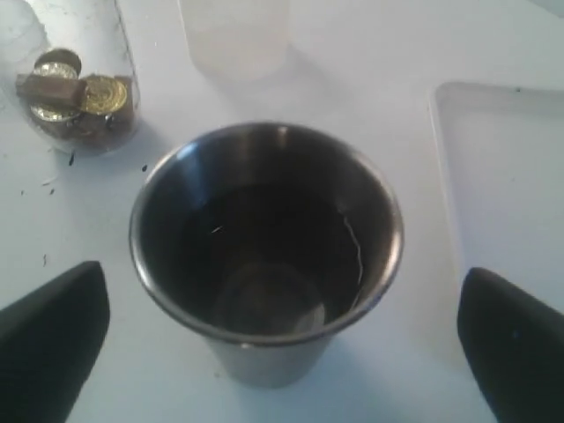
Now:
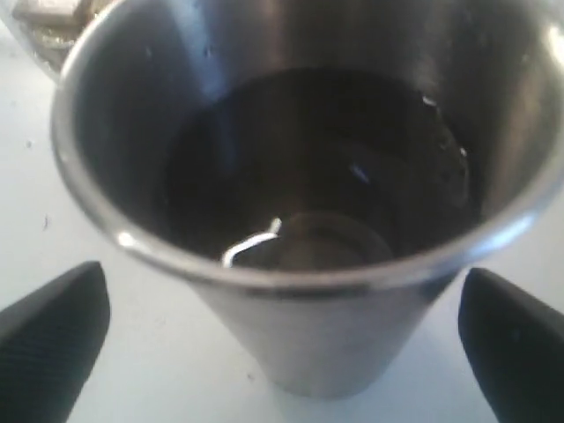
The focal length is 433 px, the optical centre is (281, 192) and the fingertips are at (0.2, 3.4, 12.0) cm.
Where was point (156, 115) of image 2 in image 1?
[171, 218]
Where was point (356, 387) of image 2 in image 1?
[293, 381]
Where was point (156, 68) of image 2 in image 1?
[174, 197]
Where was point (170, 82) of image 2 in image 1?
[180, 202]
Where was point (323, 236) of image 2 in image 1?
[272, 279]
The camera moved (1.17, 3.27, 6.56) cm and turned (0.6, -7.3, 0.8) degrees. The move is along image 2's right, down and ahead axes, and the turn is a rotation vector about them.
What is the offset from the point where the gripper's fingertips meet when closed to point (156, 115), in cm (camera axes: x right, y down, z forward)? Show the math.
Same point in image 1: (171, 218)
Lens distortion: small
With the camera's turn undone = (171, 218) rotated by (-0.6, 7.3, -0.8) degrees = (229, 223)
Disparity in y = 223 − 115 = 108 px
Pixels from centre = 223 − 192 = 31 px
Depth = (focal length × move down − pixels from centre × move ahead) / disparity = (433 × 3.27 − 31 × 6.56) / 108 = (1415.91 − 203.36) / 108 = 1212.55 / 108 = 11.2 cm
Right of the camera = (x − centre x) × depth / focal length = (156 − 281) × 11.2 / 433 = -3.2 cm
Down from the camera = (y − centre y) × depth / focal length = (115 − 192) × 11.2 / 433 = -2.0 cm
From the fingertips = (right, down, depth) − fingertips = (-3.2, -2.0, 11.2) − (0.2, 3.4, 12.0) = (-3.4, -5.4, -0.8) cm
Between the fingers? no
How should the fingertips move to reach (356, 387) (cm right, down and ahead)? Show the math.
Same point in image 1: (293, 381)
Lens distortion: small
With the camera's turn undone = (293, 381) rotated by (-0.6, 7.3, -0.8) degrees = (352, 388)
Disparity in x = 352 − 356 = -4 px, too small to triangulate
Depth ≈ 14.0 cm
Right of the camera = (x − centre x) × depth / focal length = (356 − 281) × 14.0 / 433 = 2.4 cm
Down from the camera = (y − centre y) × depth / focal length = (387 − 192) × 14.0 / 433 = 6.3 cm
From the fingertips = (right, down, depth) − fingertips = (2.4, 6.3, 14.0) − (0.2, 3.4, 12.0) = (2.2, 2.9, 2.0) cm
Between the fingers? no
